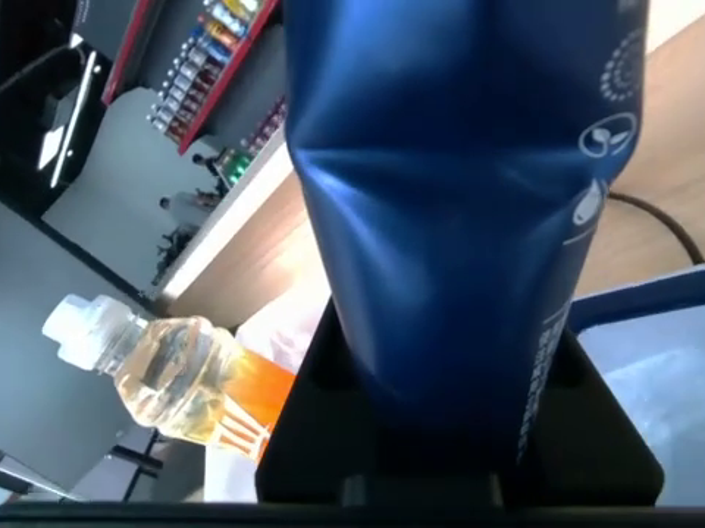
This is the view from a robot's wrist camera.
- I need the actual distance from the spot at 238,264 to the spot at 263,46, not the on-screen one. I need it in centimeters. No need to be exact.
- 156 centimeters
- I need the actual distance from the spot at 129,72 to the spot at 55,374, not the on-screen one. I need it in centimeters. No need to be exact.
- 189 centimeters
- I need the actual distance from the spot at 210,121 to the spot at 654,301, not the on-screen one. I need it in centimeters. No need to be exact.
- 234 centimeters
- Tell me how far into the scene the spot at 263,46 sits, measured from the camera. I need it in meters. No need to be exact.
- 1.98 meters
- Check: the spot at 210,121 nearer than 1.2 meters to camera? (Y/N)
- N
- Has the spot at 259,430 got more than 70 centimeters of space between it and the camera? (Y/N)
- N
